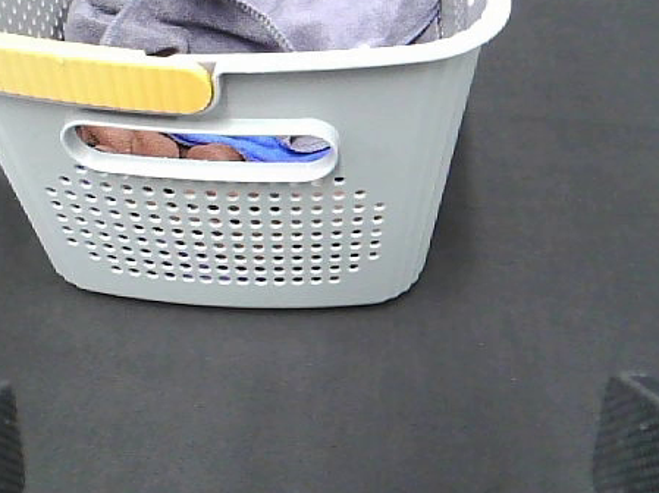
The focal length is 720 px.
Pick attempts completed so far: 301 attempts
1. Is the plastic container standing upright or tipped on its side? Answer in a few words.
Standing upright
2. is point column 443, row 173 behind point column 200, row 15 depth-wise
No.
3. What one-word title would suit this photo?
Laundry
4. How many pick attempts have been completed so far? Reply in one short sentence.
So far, 301 pick attempts have been completed.
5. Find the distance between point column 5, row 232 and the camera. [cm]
46.4cm.
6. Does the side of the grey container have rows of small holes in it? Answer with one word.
Yes
